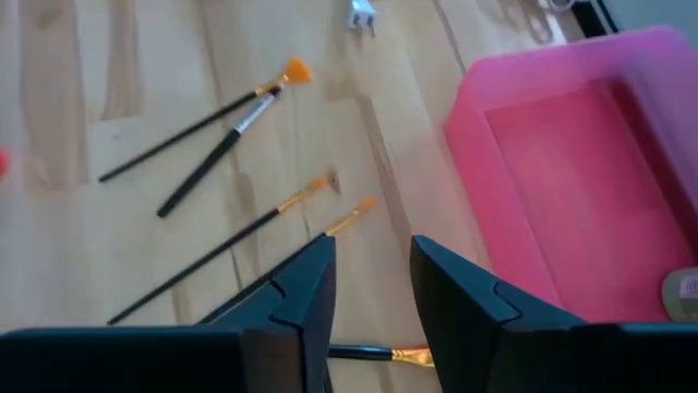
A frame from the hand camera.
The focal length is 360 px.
If the gripper was sweeping rightward in the camera view to line up with the thin dark-handled paintbrush at pixel (297,72) and stopped now, which describes its error, stopped short or overshot?

Overshot.

Was the camera aimed too far right to have the pink tray at pixel (585,241) centred?

No.

